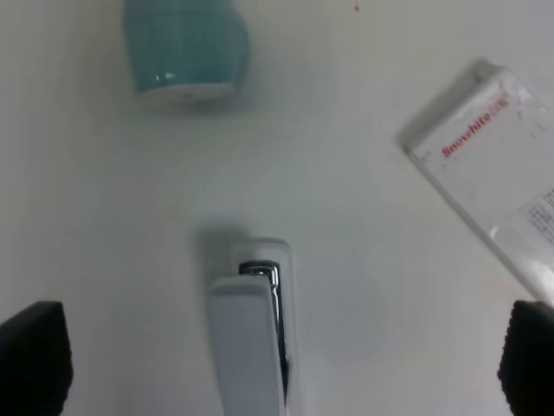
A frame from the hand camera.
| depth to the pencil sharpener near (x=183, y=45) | 287 millimetres |
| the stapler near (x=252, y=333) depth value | 315 millimetres |
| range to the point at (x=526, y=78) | 337 millimetres |
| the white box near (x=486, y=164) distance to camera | 322 millimetres |
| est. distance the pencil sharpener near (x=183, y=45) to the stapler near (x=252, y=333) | 169 millimetres |
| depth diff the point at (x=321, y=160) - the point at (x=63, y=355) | 252 millimetres |
